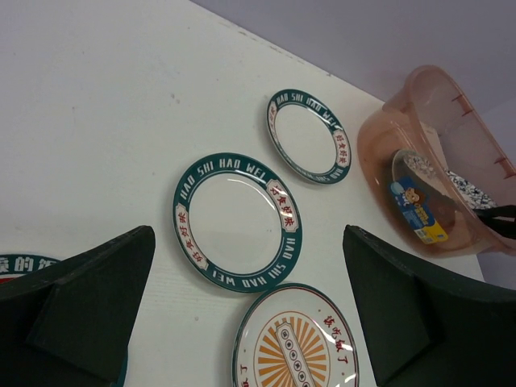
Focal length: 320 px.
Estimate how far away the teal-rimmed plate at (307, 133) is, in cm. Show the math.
Real size: about 19.5 cm
Edge pixels: (279, 92), (338, 180)
Size in the image = sqrt((338 - 279)^2 + (180 - 92)^2) = 106 px
Depth = focal length * real size / size in the image = 320 * 19.5 / 106 = 58.9 cm
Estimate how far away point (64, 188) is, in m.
0.339
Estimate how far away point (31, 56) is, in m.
0.376
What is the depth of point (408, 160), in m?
0.559
